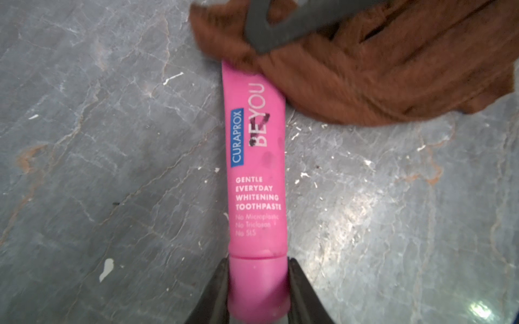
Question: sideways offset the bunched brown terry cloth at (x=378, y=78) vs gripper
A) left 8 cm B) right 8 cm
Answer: B) right 8 cm

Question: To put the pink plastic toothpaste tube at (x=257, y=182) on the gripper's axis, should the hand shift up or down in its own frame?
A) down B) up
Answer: B) up

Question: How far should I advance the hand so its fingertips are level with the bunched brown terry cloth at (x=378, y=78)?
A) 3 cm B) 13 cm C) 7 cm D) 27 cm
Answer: C) 7 cm

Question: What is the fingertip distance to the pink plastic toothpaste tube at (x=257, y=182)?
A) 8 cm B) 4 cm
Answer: B) 4 cm

